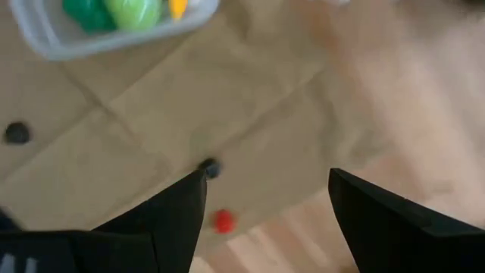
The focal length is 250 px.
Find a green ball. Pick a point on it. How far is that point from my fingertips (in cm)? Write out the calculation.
Where the fingertips would meet: pixel (271, 179), depth ≈ 10.9 cm
Green ball: pixel (135, 14), depth ≈ 20.8 cm
Ahead = object depth - fingertip depth = 20.8 - 10.9 = 9.9 cm
Right of the fingertips ≈ -10.6 cm
Down from the fingertips ≈ -12.4 cm
Straight-line distance = √(ahead² + right² + down²) = √(9.9² + (-10.6)² + (-12.4)²) = 19.1 cm
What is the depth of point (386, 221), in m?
0.068
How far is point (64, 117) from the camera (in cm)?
29.3
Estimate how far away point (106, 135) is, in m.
0.297
